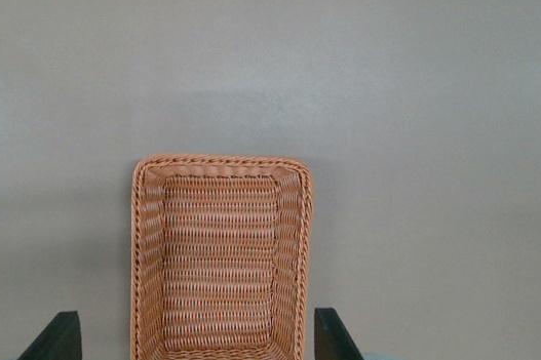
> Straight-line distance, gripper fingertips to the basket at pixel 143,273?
around 41.2 centimeters
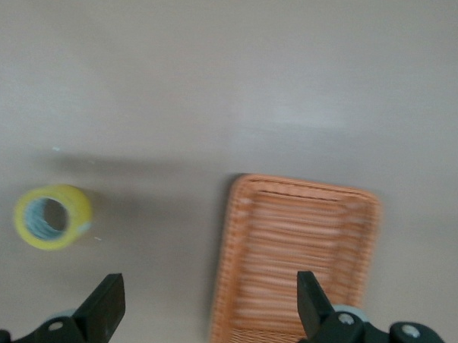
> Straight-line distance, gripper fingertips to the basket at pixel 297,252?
around 41.4 centimeters
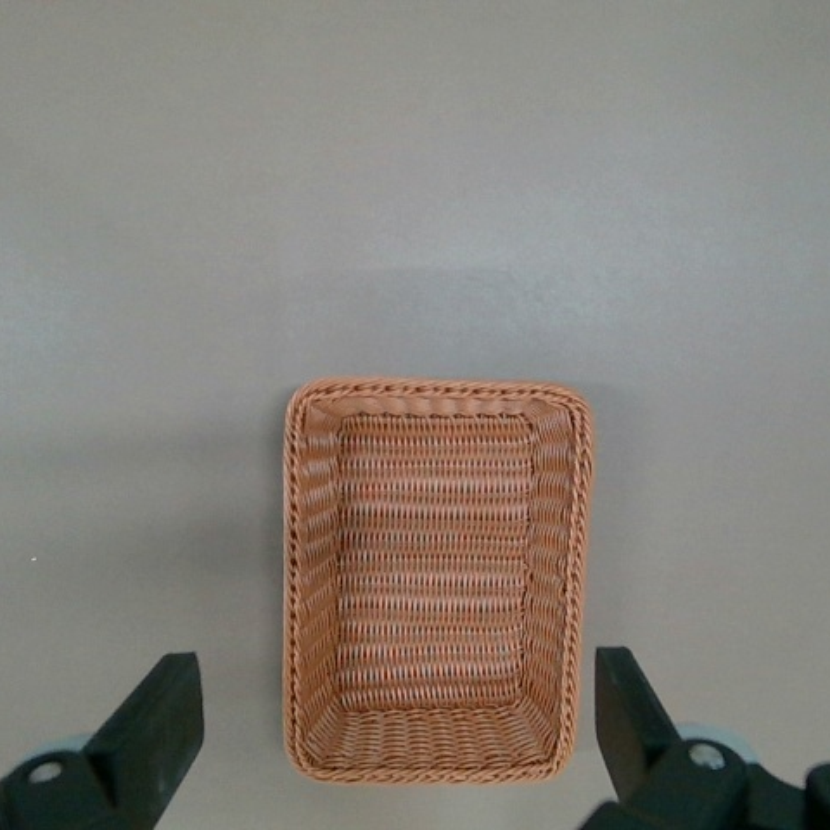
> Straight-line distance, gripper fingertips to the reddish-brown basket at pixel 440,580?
around 44.3 centimeters
